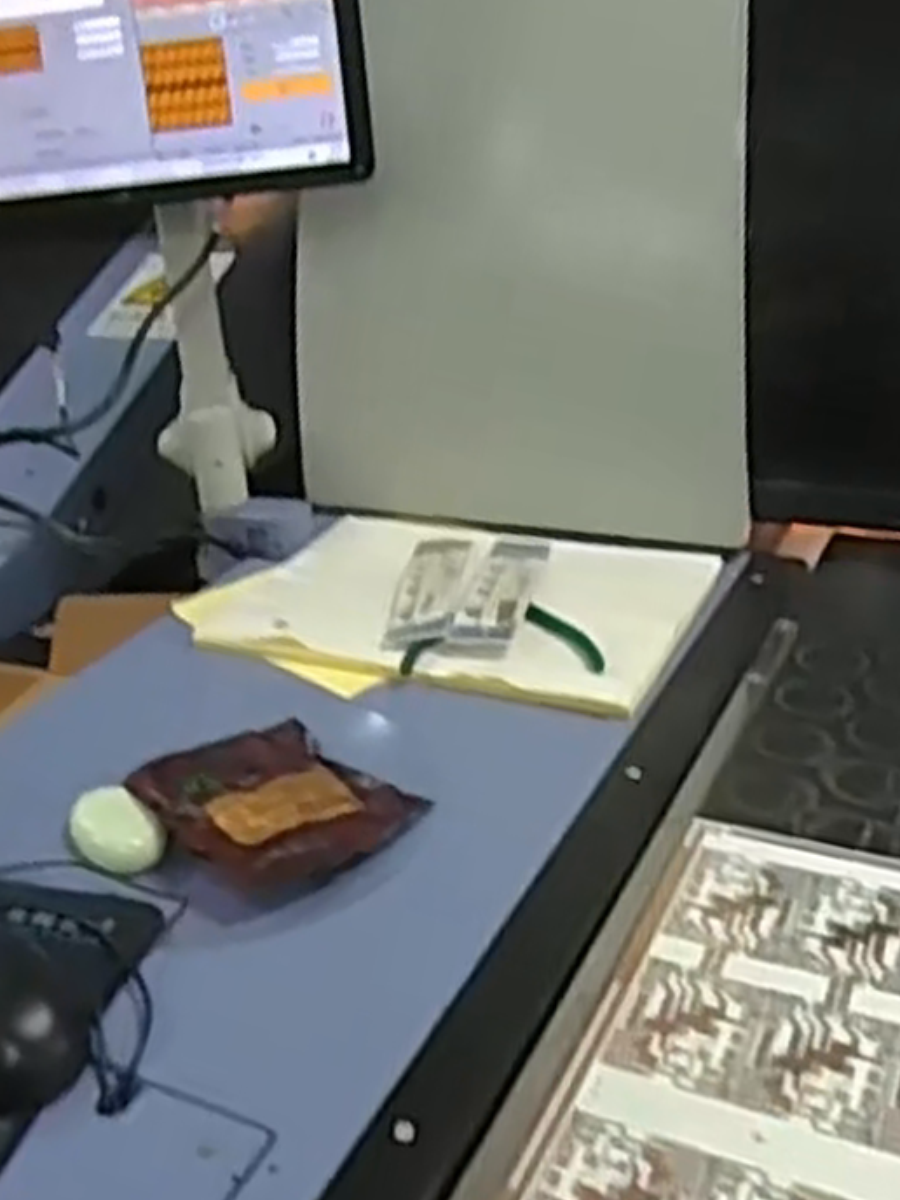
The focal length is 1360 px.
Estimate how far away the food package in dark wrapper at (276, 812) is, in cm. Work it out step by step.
Opposite edges: (125, 780), (428, 809)
Real size ~ 17.3 cm
Size in the image = sqrt((428 - 125)**2 + (809 - 780)**2) = 304 px
Distance = focal length * real size / size in the image = 1360 * 17.3 / 304 = 77.4 cm
